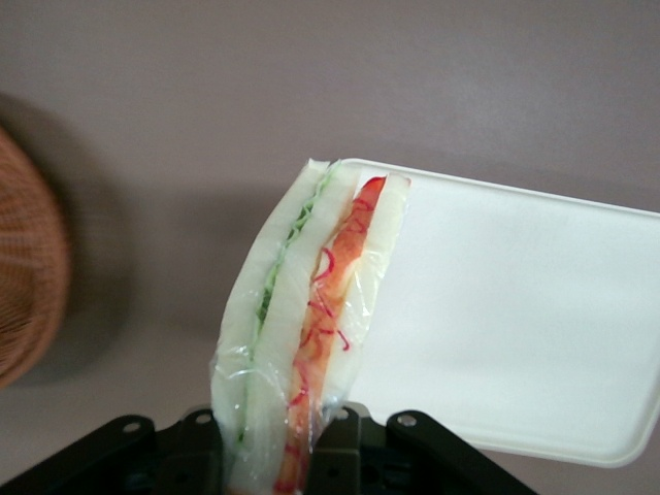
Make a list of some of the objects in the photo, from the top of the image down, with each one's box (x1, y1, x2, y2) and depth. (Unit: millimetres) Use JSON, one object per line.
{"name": "brown wicker basket", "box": [0, 128, 70, 389], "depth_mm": 375}
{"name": "white plastic tray", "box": [349, 160, 660, 467], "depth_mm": 393}

